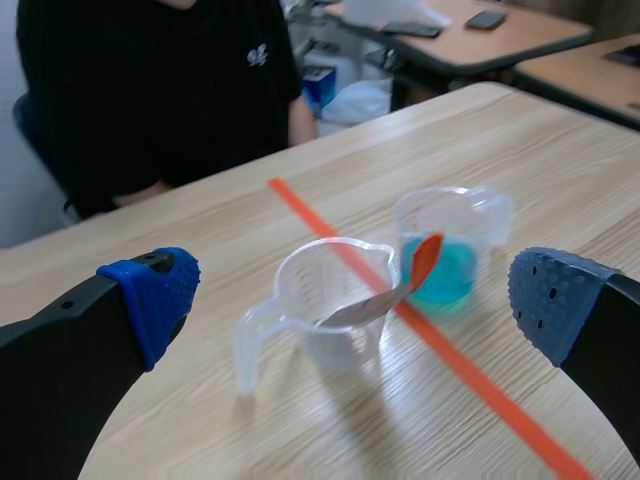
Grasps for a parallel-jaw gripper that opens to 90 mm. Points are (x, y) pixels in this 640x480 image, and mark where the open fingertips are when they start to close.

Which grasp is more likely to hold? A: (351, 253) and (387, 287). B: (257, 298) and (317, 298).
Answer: B

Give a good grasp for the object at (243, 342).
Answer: [[312, 366], [323, 317]]

